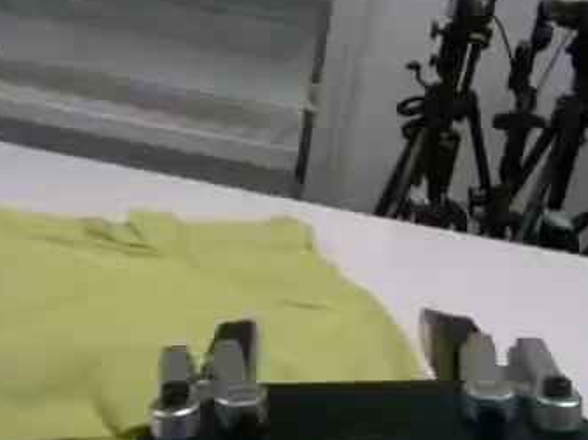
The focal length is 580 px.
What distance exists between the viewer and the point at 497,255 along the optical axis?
556 millimetres

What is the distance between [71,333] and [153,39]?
1.194 metres

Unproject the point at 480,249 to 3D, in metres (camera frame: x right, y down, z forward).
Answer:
(0.184, 0.029, 0.564)

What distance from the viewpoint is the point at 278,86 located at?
1.390m

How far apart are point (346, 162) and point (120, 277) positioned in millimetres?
1193

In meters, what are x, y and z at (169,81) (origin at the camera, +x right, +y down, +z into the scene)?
(-0.300, -0.337, 1.430)

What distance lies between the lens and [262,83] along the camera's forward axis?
1.394 metres

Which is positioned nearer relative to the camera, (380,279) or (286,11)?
(380,279)

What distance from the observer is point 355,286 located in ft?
1.445

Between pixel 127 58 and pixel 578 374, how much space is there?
130.8cm

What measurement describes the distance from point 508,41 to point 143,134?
0.950 metres

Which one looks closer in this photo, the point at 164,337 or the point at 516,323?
the point at 164,337

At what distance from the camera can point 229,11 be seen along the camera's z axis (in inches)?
53.54

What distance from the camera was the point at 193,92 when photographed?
4.661 feet

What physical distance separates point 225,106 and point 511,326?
1036 millimetres

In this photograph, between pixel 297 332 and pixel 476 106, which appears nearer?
pixel 297 332

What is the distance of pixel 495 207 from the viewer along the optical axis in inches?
44.73

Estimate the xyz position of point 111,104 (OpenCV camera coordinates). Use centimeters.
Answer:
(-37.0, -23.6, 120.8)

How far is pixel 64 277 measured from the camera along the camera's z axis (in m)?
0.397

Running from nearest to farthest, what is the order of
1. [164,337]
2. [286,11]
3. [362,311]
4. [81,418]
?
[81,418] → [164,337] → [362,311] → [286,11]

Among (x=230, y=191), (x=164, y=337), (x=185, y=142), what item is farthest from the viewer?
(x=185, y=142)

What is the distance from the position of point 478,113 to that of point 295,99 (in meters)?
0.452

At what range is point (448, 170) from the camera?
1.036 m
